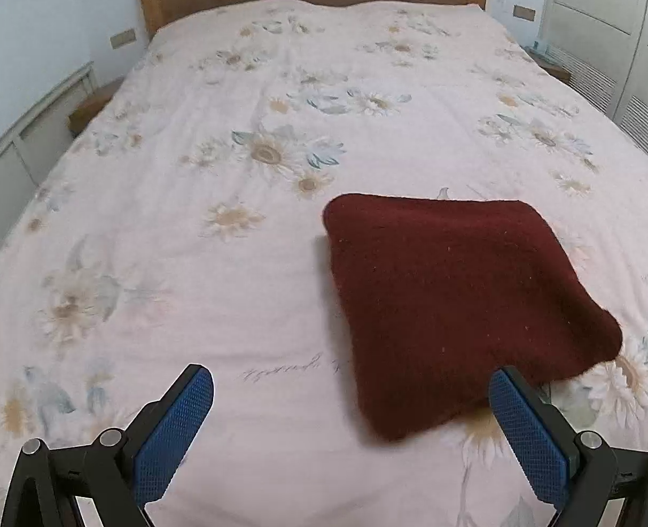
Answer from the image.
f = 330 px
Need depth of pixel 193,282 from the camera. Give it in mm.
384
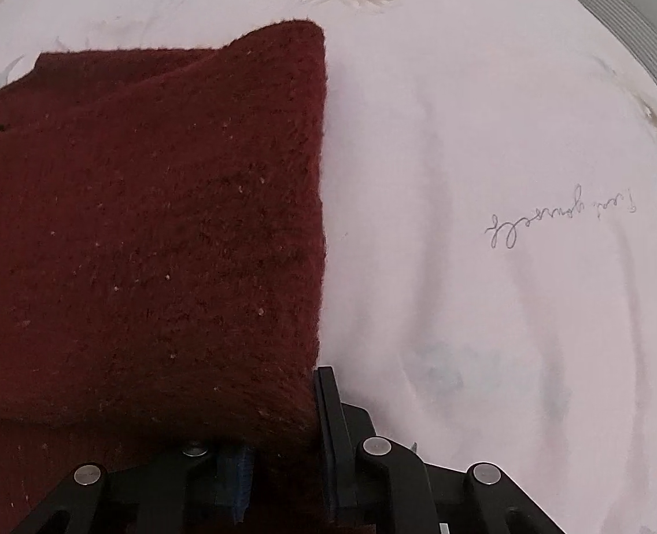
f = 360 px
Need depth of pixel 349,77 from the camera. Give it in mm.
171
